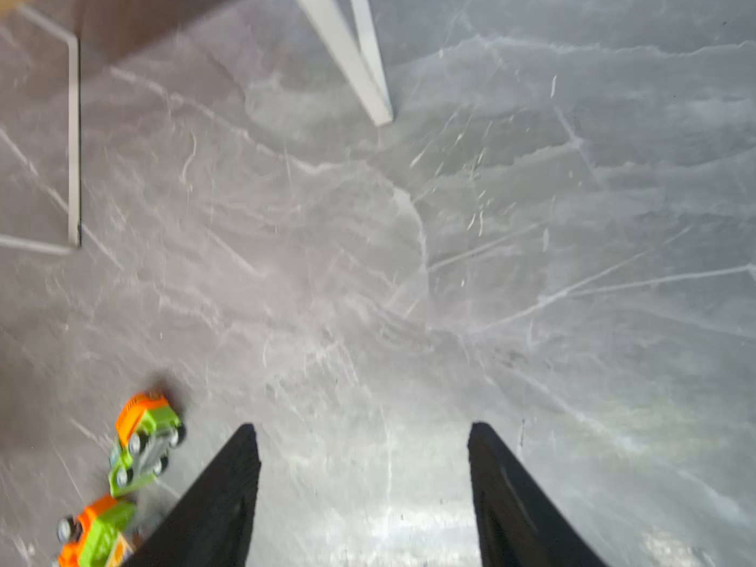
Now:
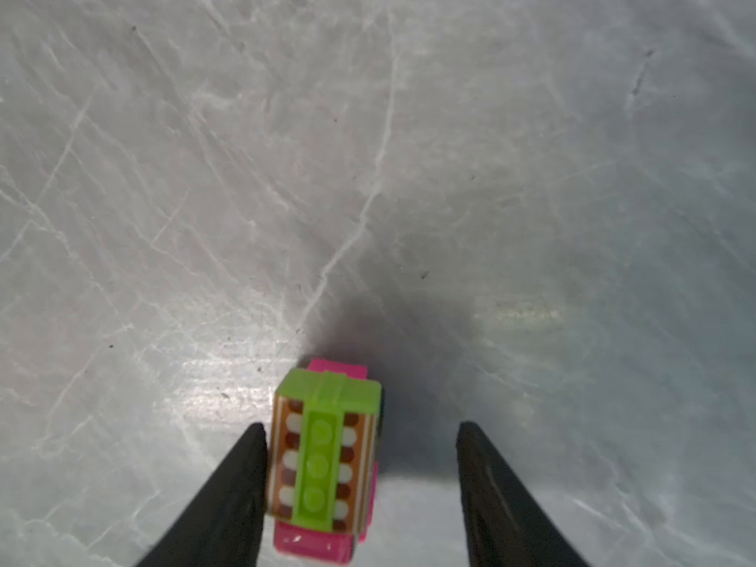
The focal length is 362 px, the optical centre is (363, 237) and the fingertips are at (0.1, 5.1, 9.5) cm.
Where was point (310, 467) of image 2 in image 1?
out of view
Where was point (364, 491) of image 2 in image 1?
out of view
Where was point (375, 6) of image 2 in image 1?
[373, 405]
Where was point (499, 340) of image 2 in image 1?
out of view
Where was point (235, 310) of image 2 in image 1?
out of view
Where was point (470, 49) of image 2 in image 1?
[425, 425]
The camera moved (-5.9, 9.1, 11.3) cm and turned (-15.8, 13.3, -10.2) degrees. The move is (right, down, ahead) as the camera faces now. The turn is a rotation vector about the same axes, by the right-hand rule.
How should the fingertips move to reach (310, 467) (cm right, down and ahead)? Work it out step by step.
Match in image 1: out of view, so can't triangulate
Estimated depth ≈ 8.6 cm
Right of the camera ≈ -1.3 cm
Down from the camera ≈ 5.1 cm
From the fingertips = (right, down, depth) - fingertips = (-1.3, 5.1, 8.6) - (0.1, 5.1, 9.5) = (-1.4, 0.0, -0.9) cm
Would closing now pinch that exact spot? yes
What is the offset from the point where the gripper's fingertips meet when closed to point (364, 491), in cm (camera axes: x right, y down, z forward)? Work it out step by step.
Match in image 1: out of view, so can't triangulate
Estimated depth ≈ 8.9 cm
Right of the camera ≈ 0.0 cm
Down from the camera ≈ 5.8 cm
From the fingertips = (right, down, depth) - fingertips = (0.0, 5.8, 8.9) - (0.1, 5.1, 9.5) = (-0.1, 0.7, -0.6) cm
Would closing now pinch that exact spot? yes
